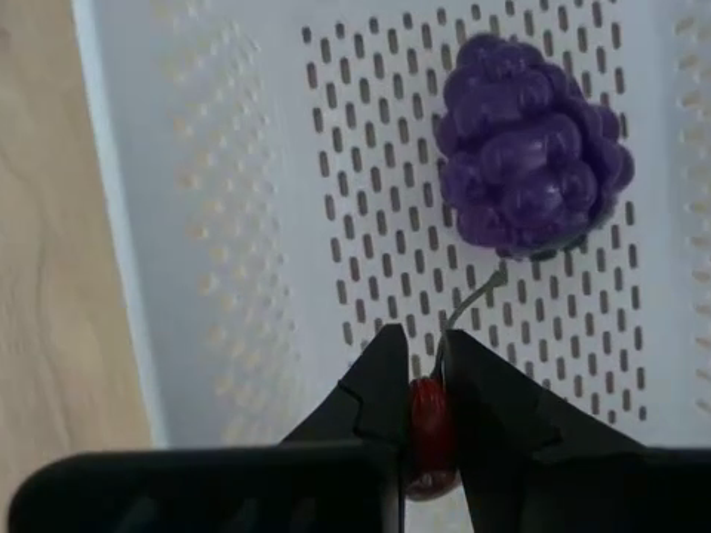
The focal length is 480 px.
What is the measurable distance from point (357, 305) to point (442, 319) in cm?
2.8

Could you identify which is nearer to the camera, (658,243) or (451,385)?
(451,385)

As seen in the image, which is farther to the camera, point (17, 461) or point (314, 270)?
point (17, 461)

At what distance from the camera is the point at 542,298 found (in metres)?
0.151

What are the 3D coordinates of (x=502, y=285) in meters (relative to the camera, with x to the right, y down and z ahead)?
(0.048, 0.006, 0.153)

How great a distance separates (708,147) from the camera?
130mm

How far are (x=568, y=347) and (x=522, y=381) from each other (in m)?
0.085

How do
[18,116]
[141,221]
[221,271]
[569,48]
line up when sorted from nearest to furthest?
[141,221] < [221,271] < [569,48] < [18,116]

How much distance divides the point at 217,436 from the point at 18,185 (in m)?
0.123

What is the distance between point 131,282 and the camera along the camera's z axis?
0.079m

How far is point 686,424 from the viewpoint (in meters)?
0.147

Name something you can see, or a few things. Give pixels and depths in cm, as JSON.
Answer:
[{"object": "tiny red toy fruit", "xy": [428, 422], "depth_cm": 8.4}]

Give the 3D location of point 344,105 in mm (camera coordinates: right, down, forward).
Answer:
(-3, -50, 151)

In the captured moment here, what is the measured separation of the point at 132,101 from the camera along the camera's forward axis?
0.083 metres

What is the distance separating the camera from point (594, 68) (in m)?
0.140

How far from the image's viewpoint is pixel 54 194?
165mm

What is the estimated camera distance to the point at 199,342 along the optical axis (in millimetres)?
96

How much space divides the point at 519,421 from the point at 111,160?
7.3 centimetres
